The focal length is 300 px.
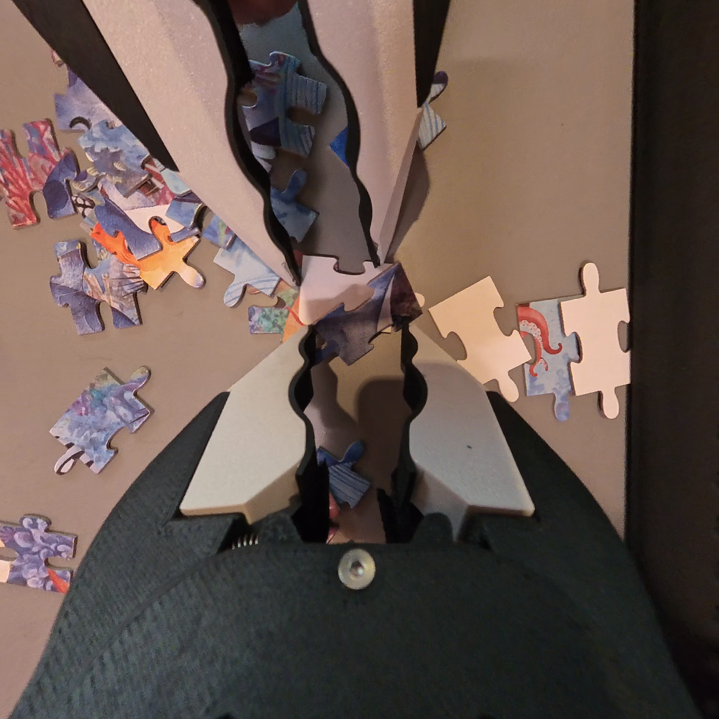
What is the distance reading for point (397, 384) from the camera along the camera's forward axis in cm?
15.6

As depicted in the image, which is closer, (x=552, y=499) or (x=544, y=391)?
(x=552, y=499)

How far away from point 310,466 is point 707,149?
20.1 cm

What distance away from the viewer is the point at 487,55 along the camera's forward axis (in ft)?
0.465

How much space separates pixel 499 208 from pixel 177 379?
0.608 ft

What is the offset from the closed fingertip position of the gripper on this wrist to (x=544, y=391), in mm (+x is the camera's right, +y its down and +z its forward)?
(94, 32, 2)

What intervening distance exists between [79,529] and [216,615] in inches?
7.50

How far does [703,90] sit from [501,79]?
0.080 metres

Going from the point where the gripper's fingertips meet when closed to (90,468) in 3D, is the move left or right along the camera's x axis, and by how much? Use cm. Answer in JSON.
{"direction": "left", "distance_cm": 14.5}

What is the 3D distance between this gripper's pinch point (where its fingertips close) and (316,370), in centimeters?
3.1

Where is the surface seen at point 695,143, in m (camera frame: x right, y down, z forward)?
(0.142, -0.091, 0.127)

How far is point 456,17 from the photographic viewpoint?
14.1 cm

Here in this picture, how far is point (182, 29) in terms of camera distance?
7.0cm

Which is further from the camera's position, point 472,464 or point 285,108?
point 285,108

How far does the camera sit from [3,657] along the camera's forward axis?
0.174m

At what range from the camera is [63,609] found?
4.8 centimetres

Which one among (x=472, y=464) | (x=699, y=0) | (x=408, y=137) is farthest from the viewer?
(x=699, y=0)

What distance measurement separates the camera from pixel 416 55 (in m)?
0.079

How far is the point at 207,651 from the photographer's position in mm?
41

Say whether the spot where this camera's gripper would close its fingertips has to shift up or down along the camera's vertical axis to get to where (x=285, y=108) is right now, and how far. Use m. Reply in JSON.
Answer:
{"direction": "up", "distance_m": 0.106}

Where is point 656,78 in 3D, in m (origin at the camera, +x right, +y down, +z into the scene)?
(0.131, -0.124, 0.133)

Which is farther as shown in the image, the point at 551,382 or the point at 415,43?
the point at 551,382

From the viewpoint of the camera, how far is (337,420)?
6.23 inches

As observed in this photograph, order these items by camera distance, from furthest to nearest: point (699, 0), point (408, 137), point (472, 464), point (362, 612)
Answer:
1. point (699, 0)
2. point (408, 137)
3. point (472, 464)
4. point (362, 612)

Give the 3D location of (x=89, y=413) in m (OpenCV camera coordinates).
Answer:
(-0.143, 0.029, 0.160)

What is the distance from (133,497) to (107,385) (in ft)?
0.421

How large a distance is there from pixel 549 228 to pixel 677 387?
93mm
